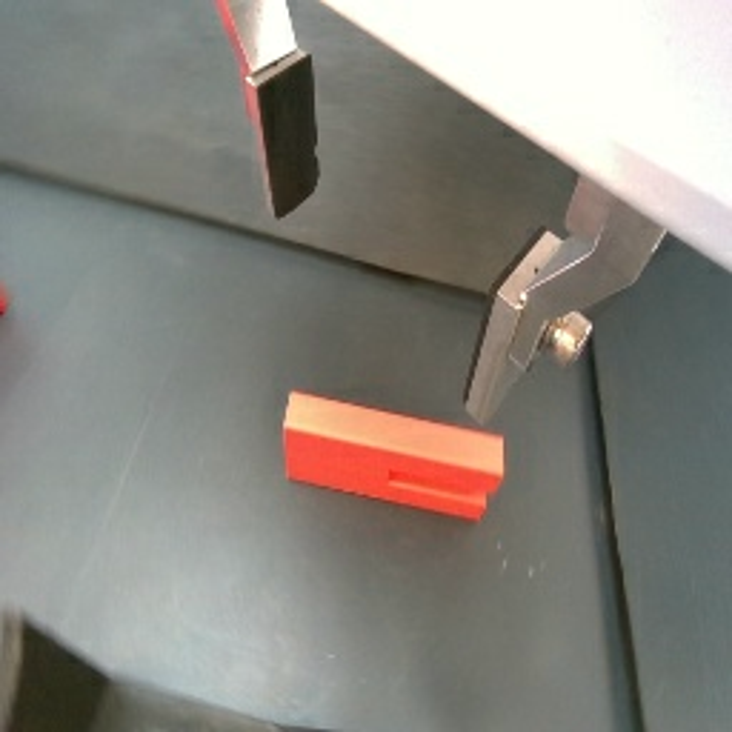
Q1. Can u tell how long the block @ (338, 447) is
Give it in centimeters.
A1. That's around 9.9 cm.

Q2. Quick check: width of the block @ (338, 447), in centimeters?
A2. Around 3.8 cm, I'd say.

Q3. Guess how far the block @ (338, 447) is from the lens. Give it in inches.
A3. The camera is 8.0 in from the block @ (338, 447).

